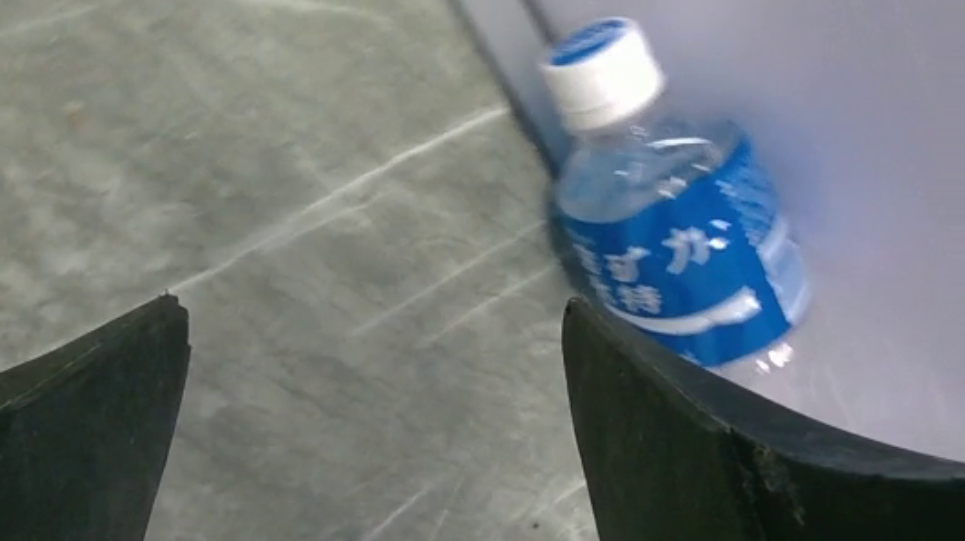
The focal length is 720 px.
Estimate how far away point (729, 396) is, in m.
0.091
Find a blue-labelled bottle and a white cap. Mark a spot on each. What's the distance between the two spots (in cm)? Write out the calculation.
Blue-labelled bottle: pixel (666, 198), depth ~ 21.1 cm
White cap: pixel (600, 71), depth ~ 20.4 cm
Gap across the image ~ 4.2 cm
Depth gap = 21.1 - 20.4 = 0.7 cm
Distance = sqrt(gap across the image**2 + depth gap**2) = sqrt(4.2**2 + 0.7**2) = 4.3 cm
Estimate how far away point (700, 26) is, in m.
0.201
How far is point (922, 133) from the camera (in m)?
0.177
